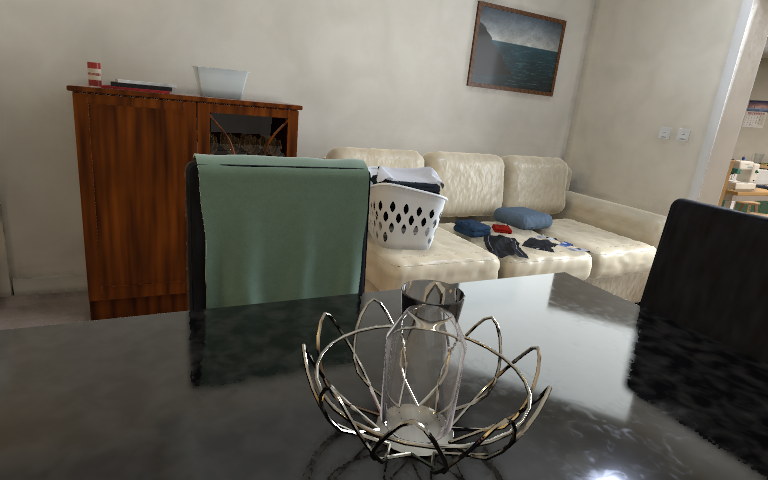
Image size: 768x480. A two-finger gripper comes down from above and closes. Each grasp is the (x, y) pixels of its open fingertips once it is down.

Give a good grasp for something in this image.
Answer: [[405, 460], [444, 420]]

